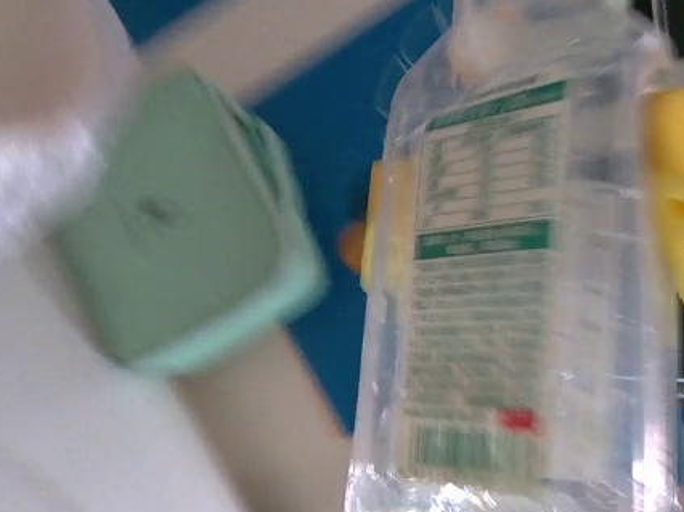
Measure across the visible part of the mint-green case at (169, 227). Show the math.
Physical size ~ 25.1 cm
Edge pixels: (68, 271), (292, 175)
Size in the image = sqrt((292 - 68)**2 + (271 - 175)**2) = 244 px
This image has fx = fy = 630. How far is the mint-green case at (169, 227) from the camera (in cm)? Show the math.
Depth = focal length * physical size / size in the image = 630 * 25.1 / 244 = 64.8 cm
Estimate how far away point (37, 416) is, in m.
0.507
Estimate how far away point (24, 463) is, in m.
0.475
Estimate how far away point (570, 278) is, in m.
0.103
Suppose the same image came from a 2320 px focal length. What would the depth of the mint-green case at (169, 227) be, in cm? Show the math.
Depth = focal length * physical size / size in the image = 2320 * 25.1 / 244 = 238.7 cm
